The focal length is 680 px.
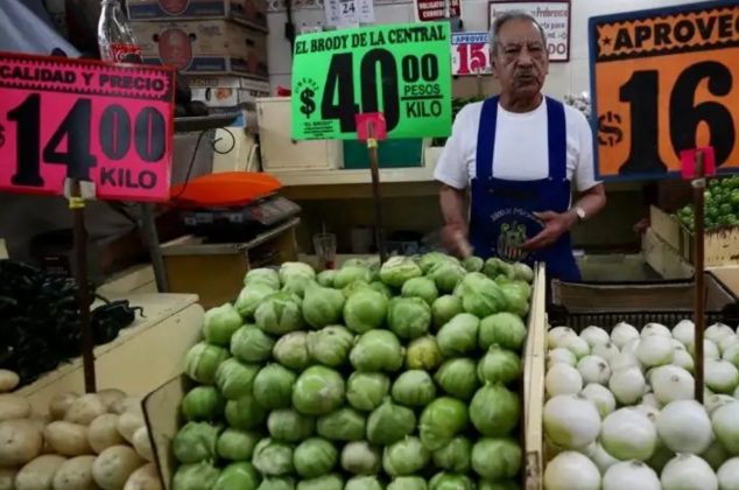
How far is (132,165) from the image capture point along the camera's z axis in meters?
1.42

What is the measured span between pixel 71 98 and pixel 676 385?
4.26 feet

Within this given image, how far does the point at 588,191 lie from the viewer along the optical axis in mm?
2295

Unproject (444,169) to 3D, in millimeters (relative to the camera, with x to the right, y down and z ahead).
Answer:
(264, -264, 2389)

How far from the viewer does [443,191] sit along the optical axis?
2.41m

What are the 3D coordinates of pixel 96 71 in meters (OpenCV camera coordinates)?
(-0.57, -0.36, 1.42)

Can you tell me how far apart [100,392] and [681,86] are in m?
1.22

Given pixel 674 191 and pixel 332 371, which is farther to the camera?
pixel 674 191

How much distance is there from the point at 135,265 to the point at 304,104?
1405mm

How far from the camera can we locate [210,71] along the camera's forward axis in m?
4.02

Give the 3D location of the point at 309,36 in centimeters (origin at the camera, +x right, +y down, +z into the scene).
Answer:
(-15, -53, 175)

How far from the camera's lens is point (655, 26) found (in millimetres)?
1260

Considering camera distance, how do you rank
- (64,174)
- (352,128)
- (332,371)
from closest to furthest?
(332,371)
(64,174)
(352,128)

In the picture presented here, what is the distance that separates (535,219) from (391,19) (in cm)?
283

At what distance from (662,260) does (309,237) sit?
2.25m

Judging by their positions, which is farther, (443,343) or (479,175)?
(479,175)

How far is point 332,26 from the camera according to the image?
13.7ft

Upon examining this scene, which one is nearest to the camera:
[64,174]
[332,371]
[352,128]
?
[332,371]

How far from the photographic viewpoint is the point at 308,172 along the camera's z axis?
3.61 metres

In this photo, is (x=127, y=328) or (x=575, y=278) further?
(x=575, y=278)

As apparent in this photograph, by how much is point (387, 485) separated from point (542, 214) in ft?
4.47

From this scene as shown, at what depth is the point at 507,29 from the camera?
84.7 inches

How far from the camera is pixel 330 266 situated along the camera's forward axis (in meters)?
3.44
